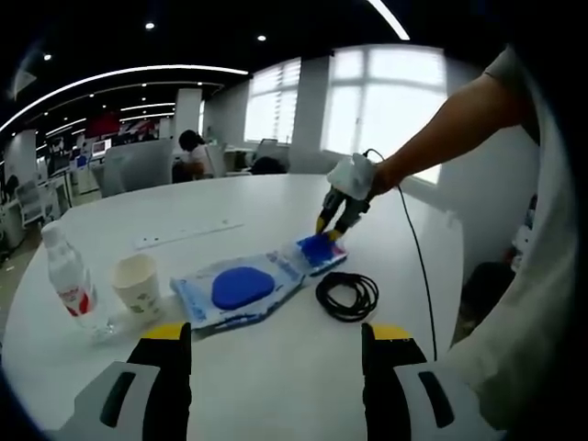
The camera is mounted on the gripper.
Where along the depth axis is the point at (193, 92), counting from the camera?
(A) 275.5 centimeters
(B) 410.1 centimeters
(B)
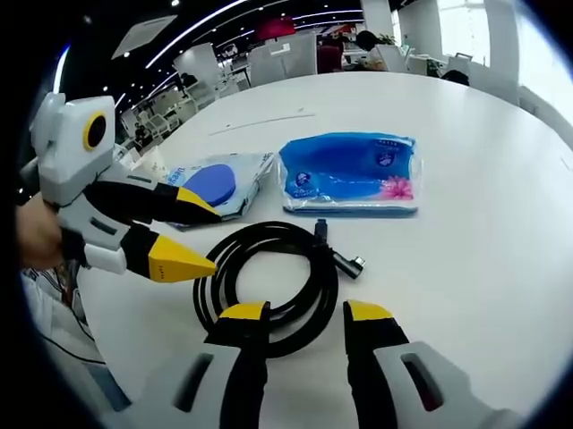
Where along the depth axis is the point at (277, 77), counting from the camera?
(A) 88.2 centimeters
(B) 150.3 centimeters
(A)
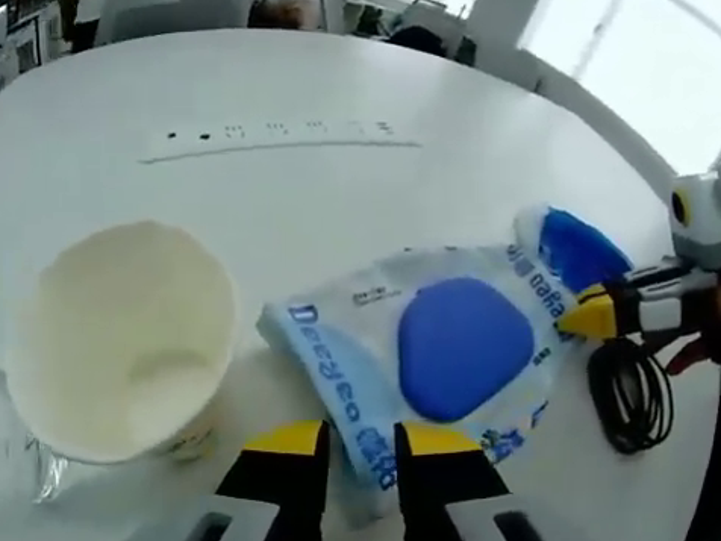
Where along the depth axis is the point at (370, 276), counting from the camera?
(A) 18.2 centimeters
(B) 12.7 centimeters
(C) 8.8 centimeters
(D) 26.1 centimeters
(A)
